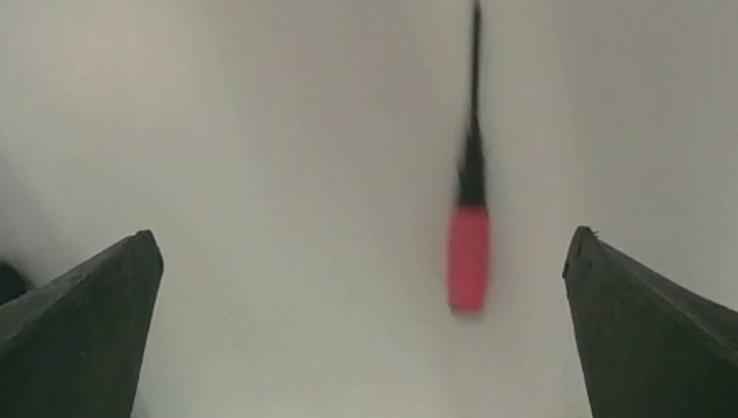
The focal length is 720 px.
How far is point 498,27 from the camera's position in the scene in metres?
0.344

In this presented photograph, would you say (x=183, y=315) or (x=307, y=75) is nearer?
(x=307, y=75)

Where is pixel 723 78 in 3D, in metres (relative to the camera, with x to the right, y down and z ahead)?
(0.164, -0.060, 0.326)

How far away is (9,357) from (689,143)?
0.320m

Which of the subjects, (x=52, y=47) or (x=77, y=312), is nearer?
(x=77, y=312)

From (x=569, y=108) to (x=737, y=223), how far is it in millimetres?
96

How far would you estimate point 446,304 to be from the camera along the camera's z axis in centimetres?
38.6

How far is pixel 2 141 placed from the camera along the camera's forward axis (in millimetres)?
429

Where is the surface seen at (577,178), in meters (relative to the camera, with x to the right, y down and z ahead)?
(0.103, -0.015, 0.353)

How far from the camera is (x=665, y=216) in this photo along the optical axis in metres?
0.348

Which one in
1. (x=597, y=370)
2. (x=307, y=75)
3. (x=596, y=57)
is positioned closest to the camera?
(x=597, y=370)

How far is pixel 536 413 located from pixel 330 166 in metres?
0.173

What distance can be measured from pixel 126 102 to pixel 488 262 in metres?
0.220

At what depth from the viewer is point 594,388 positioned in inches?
5.20

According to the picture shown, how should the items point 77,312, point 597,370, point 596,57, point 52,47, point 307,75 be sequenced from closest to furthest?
point 77,312 → point 597,370 → point 596,57 → point 307,75 → point 52,47

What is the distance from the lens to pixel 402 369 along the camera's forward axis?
40.3 centimetres

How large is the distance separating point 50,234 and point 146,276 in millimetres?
331

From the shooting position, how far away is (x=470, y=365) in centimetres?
39.3

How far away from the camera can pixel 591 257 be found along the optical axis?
0.135m

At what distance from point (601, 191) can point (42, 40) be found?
1.048ft

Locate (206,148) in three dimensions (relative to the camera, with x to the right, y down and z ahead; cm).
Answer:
(-9.0, -3.4, 39.7)

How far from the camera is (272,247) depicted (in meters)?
0.403

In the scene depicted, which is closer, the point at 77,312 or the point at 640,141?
the point at 77,312
